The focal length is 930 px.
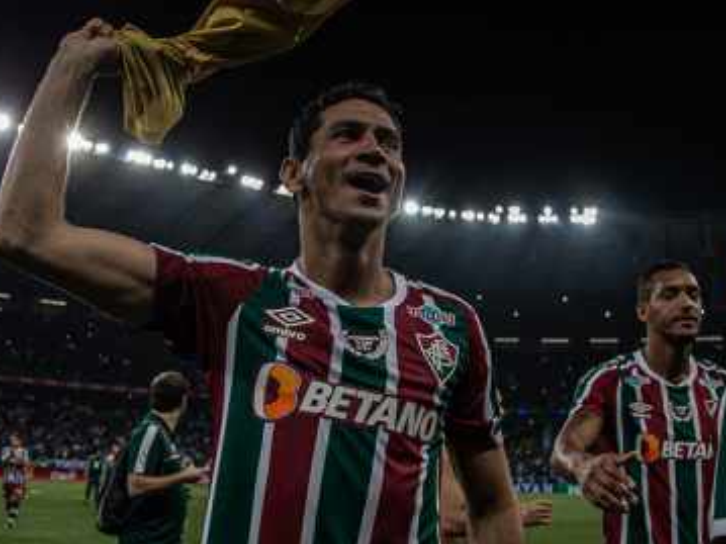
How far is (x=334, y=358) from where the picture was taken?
8.65 feet

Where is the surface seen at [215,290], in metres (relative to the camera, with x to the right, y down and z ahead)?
(-0.43, 0.05, 2.68)

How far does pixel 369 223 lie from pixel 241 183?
148 feet

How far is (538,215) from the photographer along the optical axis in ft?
186

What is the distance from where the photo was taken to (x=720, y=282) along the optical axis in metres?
57.4

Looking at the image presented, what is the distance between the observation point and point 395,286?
2986 mm

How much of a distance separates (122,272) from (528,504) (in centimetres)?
306

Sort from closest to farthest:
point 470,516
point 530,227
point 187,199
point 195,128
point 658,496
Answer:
point 470,516, point 658,496, point 195,128, point 187,199, point 530,227

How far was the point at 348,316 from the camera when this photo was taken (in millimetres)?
2742

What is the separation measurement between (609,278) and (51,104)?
61.8 meters

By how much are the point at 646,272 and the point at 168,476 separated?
394cm

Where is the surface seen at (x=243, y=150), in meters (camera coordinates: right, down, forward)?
(-5.44, -5.53, 42.24)

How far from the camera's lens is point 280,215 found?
5091 cm

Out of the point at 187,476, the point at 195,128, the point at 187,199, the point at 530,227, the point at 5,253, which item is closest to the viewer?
the point at 5,253

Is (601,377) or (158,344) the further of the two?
(158,344)

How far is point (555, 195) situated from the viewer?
49.3 m

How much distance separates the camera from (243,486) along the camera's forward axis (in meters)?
2.51

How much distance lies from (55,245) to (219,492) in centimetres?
80

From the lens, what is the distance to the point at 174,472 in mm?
7423

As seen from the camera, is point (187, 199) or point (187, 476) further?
point (187, 199)

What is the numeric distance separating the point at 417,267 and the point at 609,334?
16.0 metres

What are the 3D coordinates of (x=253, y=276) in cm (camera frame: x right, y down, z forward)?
(-33, 1, 280)

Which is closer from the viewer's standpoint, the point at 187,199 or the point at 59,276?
the point at 59,276
